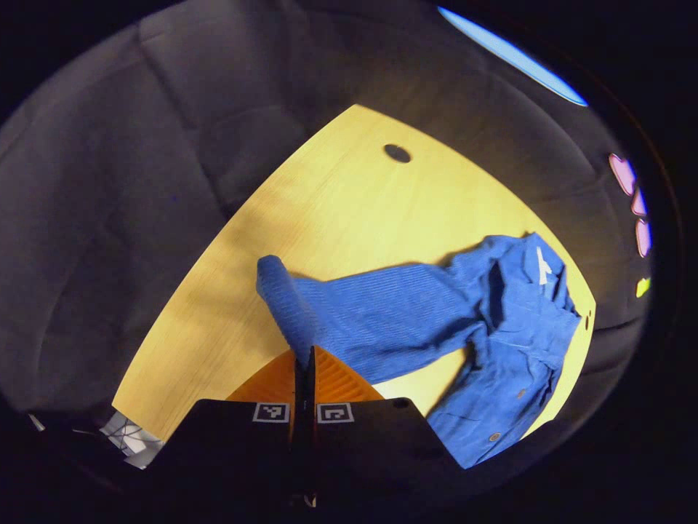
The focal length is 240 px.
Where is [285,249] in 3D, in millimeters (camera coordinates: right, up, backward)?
(-81, 18, -289)

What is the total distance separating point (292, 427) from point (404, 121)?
0.544 m

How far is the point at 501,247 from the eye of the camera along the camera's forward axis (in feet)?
1.166

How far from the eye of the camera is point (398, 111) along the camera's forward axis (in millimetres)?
368

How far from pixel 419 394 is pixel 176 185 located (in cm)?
62.3

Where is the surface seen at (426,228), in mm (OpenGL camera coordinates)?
(131, 63, -370)

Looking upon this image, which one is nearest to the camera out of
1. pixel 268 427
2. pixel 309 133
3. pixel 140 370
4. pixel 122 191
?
pixel 268 427

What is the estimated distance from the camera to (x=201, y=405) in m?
0.061

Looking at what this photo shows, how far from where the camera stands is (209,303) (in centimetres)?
23.8

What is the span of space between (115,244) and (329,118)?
0.568 meters

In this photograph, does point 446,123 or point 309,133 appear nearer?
point 446,123

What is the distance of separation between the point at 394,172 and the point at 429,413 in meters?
0.444

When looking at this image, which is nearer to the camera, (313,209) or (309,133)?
(313,209)

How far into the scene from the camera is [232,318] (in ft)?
0.789

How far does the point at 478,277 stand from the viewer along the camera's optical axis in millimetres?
334

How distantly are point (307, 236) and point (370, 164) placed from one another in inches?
7.86

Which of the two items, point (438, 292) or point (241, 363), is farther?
point (438, 292)

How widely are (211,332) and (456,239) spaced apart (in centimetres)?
41.0

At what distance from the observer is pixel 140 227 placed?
0.341 metres

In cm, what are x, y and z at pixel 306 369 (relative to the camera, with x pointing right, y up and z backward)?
(-2.2, -7.0, -11.9)

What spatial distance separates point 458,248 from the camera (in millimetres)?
375

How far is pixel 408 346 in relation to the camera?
0.277 m

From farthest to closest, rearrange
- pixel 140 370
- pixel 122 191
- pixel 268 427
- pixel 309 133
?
pixel 309 133
pixel 122 191
pixel 140 370
pixel 268 427
